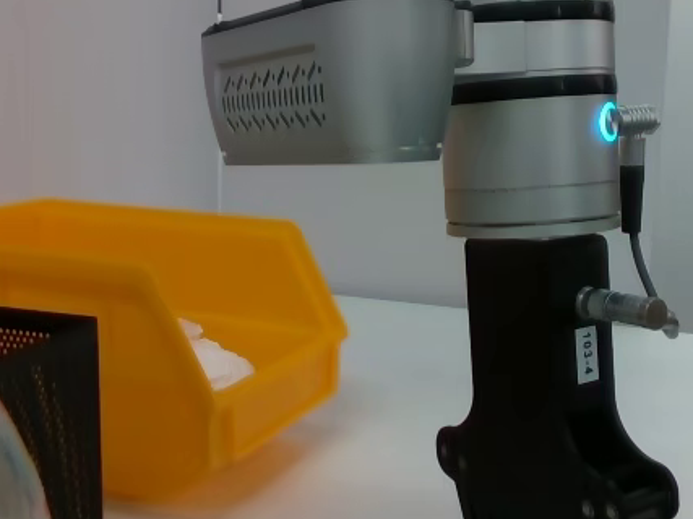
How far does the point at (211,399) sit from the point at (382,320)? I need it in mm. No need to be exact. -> 391 millimeters.
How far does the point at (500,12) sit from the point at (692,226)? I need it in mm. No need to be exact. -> 2297 millimeters.
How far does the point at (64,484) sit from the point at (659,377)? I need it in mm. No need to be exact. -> 436 millimeters.
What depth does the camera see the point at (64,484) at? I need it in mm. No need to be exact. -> 377 millimeters.
